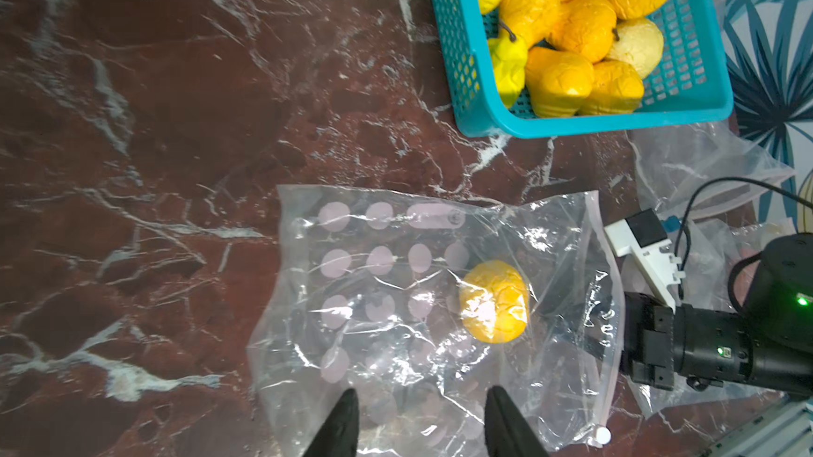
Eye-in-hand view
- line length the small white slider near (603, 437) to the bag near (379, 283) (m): 0.254
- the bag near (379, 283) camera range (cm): 28.9
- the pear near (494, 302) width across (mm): 61
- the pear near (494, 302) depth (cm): 27.2
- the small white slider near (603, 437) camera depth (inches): 11.8
